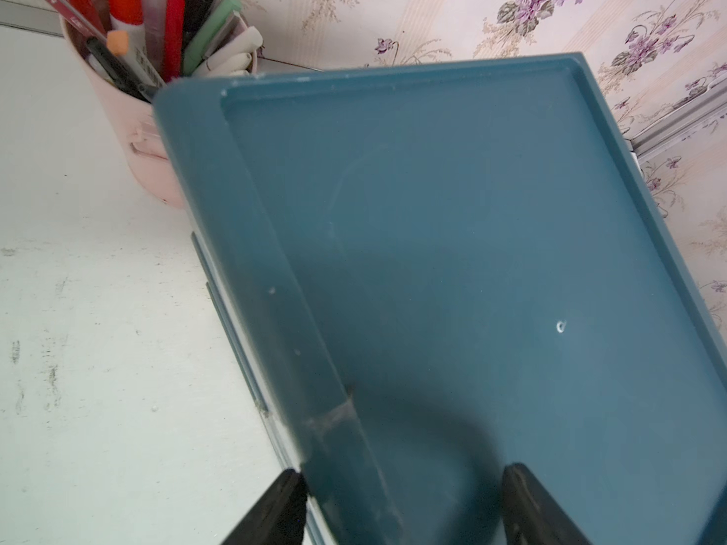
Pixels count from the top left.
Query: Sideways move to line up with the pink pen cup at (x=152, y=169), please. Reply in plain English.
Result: Should be 7in left.
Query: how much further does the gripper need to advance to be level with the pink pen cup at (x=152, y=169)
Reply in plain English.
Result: Close to 7in.
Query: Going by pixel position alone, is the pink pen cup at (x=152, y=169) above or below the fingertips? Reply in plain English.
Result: The pink pen cup at (x=152, y=169) appears above the fingertips in the image.
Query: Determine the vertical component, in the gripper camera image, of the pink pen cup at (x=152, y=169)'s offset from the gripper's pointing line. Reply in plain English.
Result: About 2in up.
